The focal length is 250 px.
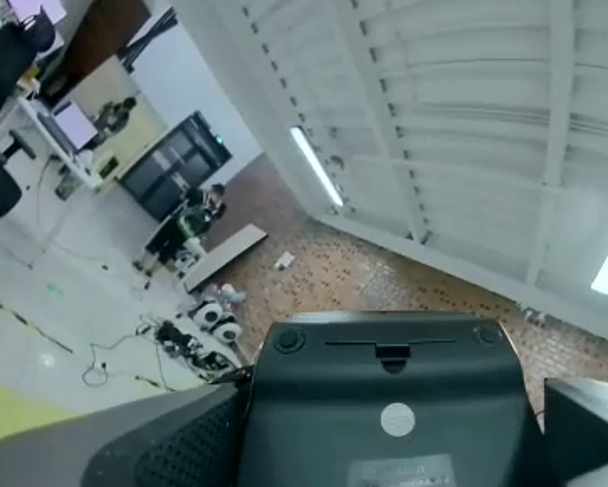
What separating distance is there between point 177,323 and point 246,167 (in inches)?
279.67

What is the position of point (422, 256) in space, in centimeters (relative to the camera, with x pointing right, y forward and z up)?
(147.0, 294.9, -15.0)

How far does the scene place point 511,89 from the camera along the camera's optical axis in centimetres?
114.4

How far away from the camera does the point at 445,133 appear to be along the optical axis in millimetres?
1833

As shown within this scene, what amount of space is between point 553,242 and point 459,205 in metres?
1.039

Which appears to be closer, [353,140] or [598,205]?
[598,205]

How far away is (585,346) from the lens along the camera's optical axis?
1223 millimetres

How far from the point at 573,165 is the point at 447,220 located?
5.295 feet

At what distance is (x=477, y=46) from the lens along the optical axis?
1136mm

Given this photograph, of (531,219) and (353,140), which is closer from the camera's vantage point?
(531,219)

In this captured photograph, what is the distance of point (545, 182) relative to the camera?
1.176 m

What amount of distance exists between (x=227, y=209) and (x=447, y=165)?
20.930ft

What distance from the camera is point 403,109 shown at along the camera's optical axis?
2022mm

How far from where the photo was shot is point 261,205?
6.382 meters

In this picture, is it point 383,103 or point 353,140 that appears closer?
point 383,103

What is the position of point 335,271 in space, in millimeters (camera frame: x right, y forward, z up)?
(434, 3655, -398)

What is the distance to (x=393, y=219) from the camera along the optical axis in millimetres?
3588
